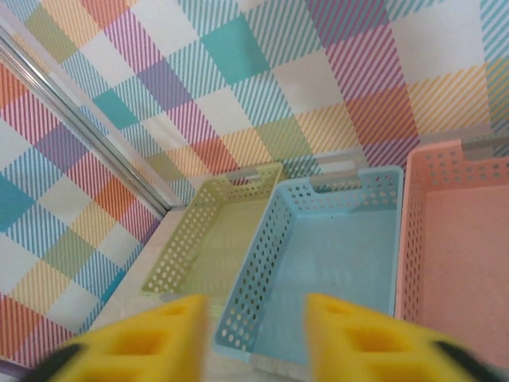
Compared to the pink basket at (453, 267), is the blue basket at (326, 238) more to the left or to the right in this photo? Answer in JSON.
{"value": "left"}
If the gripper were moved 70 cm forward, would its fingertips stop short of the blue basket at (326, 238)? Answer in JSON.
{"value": false}
